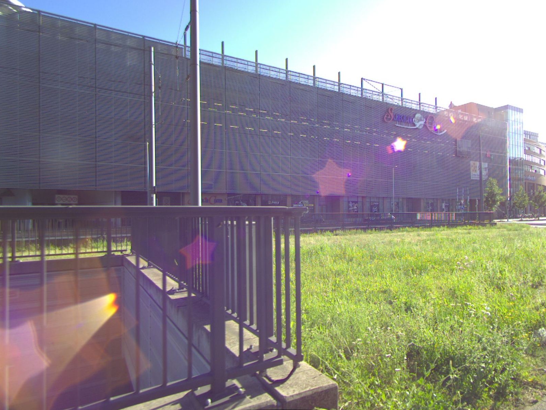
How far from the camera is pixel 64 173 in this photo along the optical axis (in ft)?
126

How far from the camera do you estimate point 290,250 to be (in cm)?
1043

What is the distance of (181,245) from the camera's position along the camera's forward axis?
4289 mm

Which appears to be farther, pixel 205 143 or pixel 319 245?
pixel 205 143

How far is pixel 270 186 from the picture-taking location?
169 feet

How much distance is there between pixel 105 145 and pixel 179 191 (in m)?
10.6

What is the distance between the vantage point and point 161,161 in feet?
143

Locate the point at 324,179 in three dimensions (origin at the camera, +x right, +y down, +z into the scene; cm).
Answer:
(876, -414, 5644)

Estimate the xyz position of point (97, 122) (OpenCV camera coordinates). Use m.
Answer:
(-20.59, -9.29, 40.14)

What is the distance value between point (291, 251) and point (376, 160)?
56735mm

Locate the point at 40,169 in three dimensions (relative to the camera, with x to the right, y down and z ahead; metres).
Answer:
(-25.31, -3.65, 37.49)

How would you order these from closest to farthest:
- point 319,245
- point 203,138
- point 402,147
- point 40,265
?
1. point 40,265
2. point 319,245
3. point 203,138
4. point 402,147

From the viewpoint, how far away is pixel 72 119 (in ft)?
128

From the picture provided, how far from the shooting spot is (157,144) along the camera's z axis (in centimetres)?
4336

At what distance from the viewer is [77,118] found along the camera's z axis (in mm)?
39160

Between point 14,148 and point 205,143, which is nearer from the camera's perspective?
point 14,148

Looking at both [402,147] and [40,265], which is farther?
[402,147]

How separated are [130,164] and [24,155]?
10426mm

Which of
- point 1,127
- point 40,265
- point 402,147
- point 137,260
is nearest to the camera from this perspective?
point 137,260

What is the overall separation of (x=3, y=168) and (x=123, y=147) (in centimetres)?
1203

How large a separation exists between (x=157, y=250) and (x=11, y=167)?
132 ft

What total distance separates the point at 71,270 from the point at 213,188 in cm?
3886

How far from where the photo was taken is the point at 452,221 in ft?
98.8
